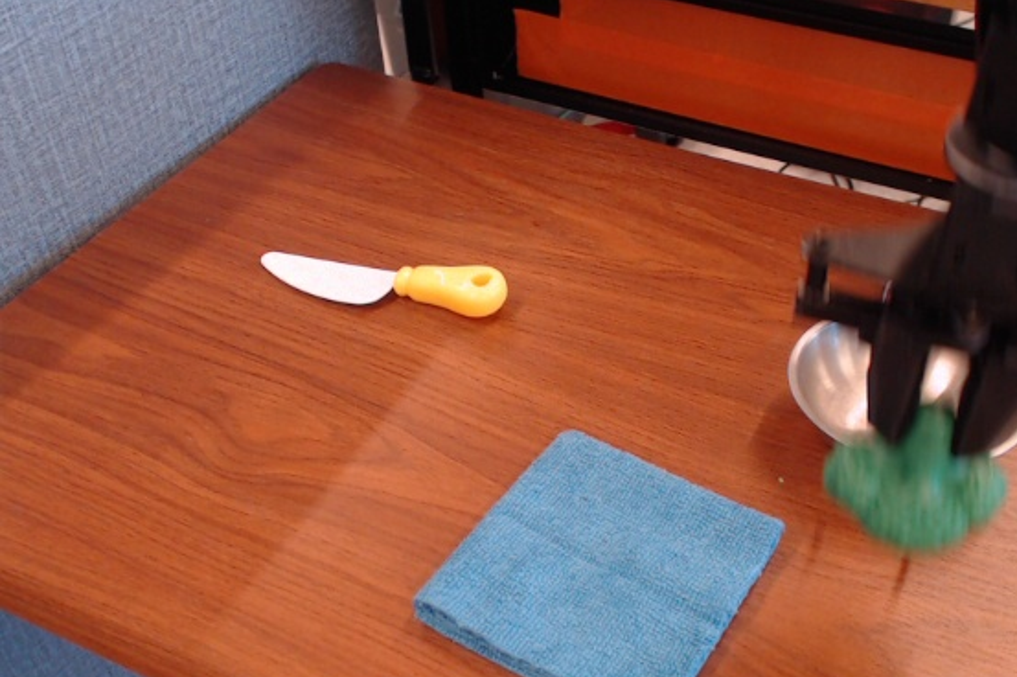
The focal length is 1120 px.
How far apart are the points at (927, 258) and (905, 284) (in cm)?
1.3
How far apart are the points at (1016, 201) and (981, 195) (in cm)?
1.4
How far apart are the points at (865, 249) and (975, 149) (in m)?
0.051
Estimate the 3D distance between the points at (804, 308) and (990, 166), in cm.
7.9
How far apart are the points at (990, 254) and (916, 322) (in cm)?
3.8
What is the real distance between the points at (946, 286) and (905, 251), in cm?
2.1
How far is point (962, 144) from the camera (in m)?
0.284
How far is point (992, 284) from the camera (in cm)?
30.6
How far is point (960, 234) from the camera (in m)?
0.298
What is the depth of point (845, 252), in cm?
32.6
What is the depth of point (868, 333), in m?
0.343
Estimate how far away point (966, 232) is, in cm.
29.7
